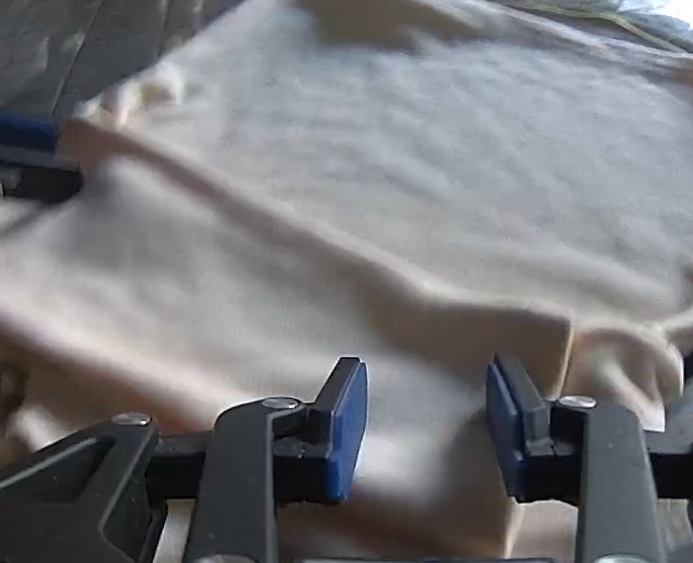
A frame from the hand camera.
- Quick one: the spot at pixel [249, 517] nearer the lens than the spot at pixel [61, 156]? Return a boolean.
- True
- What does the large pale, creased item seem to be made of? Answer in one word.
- Fabric
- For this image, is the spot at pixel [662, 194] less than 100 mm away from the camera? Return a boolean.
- False
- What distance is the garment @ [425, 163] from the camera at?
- 266 mm.
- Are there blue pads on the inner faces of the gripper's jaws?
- Yes, both have blue pads.
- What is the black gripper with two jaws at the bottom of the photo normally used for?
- It is used for grasping and holding objects.
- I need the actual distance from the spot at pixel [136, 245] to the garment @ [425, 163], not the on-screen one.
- 117 mm.
